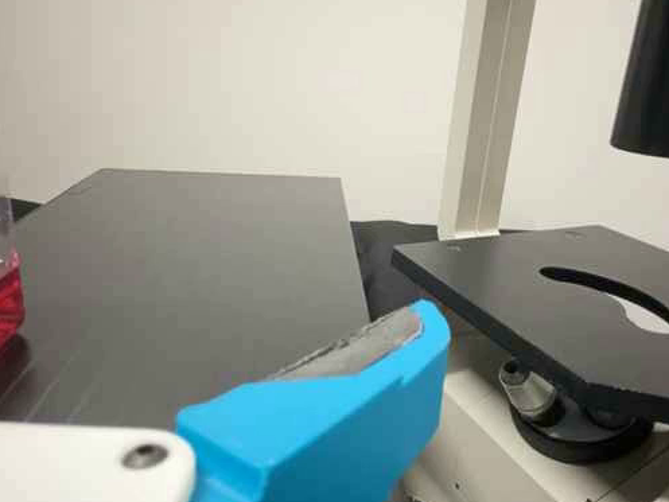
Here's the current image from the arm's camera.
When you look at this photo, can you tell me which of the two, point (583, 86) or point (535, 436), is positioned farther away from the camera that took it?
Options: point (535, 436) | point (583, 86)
point (583, 86)
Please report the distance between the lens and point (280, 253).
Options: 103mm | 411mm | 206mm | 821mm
411mm
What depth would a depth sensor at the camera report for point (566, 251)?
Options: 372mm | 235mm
372mm
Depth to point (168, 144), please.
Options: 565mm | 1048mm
1048mm
